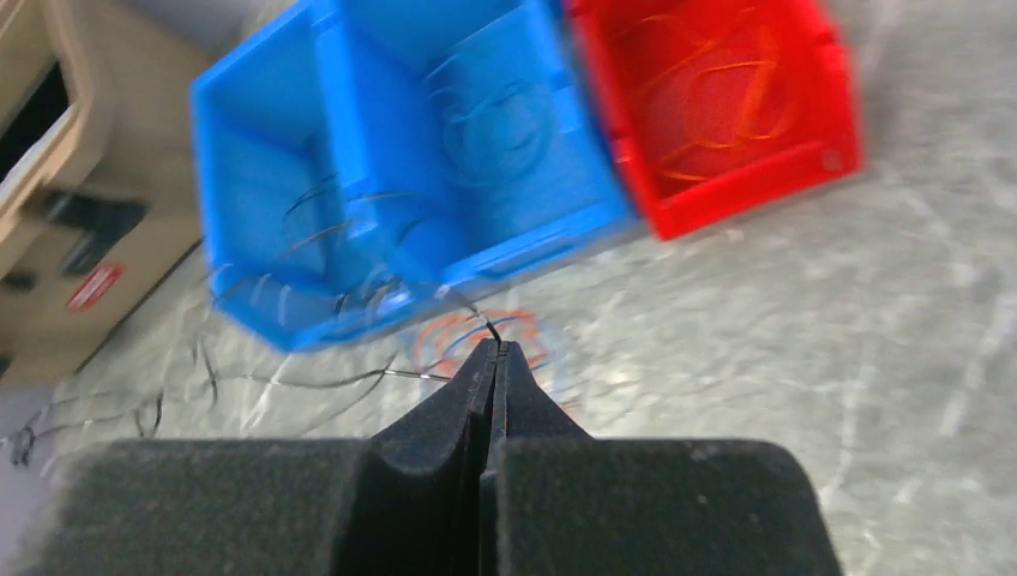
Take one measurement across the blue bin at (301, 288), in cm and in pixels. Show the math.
Physical size ≈ 24.8 cm
Edges: (229, 54), (329, 343)
Size in the image = √((329 - 229)² + (343 - 54)²) = 306 px
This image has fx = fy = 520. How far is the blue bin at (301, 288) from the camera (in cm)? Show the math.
Depth = focal length · physical size / size in the image = 520 · 24.8 / 306 = 42.1 cm
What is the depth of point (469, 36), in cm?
44.9
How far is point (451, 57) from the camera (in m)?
0.46
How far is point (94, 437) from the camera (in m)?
0.63
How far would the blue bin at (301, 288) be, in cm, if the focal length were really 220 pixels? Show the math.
Depth = focal length · physical size / size in the image = 220 · 24.8 / 306 = 17.8 cm
